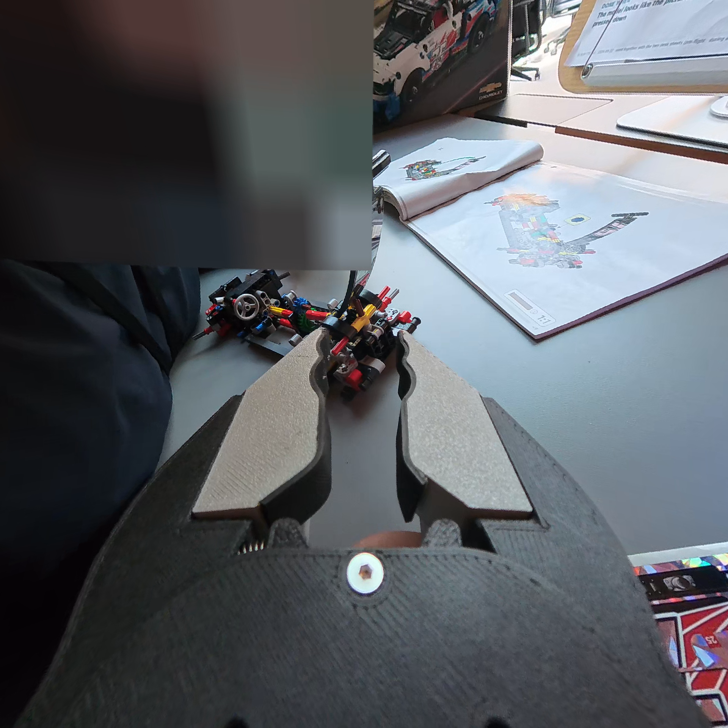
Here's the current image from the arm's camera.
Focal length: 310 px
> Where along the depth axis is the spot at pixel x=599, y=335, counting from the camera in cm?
19.0 centimetres
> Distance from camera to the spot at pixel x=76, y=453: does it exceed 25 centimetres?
nope
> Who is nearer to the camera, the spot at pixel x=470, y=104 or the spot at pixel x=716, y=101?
the spot at pixel x=716, y=101
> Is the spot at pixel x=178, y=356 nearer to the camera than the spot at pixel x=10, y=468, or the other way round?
the spot at pixel x=10, y=468
